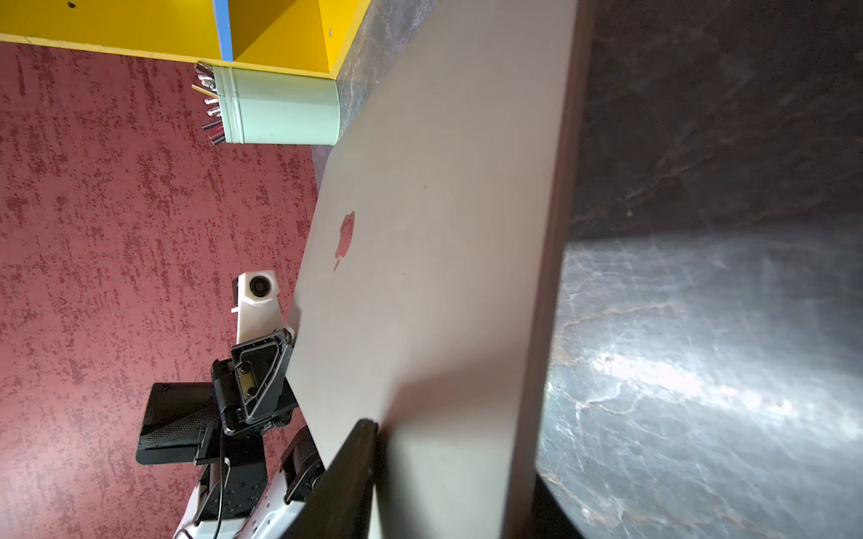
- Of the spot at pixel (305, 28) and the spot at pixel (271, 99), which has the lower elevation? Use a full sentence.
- The one that's lower is the spot at pixel (305, 28).
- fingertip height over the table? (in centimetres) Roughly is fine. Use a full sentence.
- The tool tip's height over the table is 11 centimetres.
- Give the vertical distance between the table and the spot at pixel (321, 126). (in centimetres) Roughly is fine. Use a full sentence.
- The spot at pixel (321, 126) is 3 centimetres above the table.
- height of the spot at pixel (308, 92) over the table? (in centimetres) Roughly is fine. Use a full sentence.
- Relative to the table, the height of the spot at pixel (308, 92) is 4 centimetres.
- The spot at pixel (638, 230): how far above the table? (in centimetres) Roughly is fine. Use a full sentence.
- Relative to the table, the height of the spot at pixel (638, 230) is 0 centimetres.
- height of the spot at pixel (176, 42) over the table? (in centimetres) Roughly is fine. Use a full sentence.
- Relative to the table, the height of the spot at pixel (176, 42) is 19 centimetres.
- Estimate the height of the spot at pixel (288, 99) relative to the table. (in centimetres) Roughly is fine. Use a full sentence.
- Relative to the table, the height of the spot at pixel (288, 99) is 7 centimetres.
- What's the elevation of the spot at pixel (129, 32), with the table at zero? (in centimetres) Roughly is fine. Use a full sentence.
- Measured up from the table, the spot at pixel (129, 32) is at 23 centimetres.
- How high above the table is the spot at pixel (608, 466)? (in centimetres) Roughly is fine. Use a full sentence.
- Relative to the table, the height of the spot at pixel (608, 466) is 0 centimetres.
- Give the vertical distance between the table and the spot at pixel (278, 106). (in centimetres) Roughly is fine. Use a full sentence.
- Measured up from the table, the spot at pixel (278, 106) is at 9 centimetres.
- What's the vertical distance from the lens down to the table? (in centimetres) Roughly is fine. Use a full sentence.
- The camera is 15 centimetres above the table.
